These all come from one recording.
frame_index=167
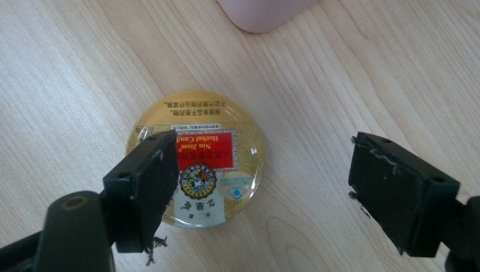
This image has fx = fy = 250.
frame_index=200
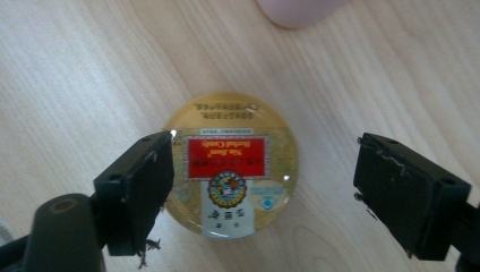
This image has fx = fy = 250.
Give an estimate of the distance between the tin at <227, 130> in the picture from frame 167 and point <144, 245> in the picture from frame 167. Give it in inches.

2.8

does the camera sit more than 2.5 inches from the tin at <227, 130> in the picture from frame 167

yes

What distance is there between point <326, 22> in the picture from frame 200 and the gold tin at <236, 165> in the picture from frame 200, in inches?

4.1

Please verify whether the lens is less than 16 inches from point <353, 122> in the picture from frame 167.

yes

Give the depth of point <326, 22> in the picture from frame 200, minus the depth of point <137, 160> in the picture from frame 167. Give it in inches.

3.0

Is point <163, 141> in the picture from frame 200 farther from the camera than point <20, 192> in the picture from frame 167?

no

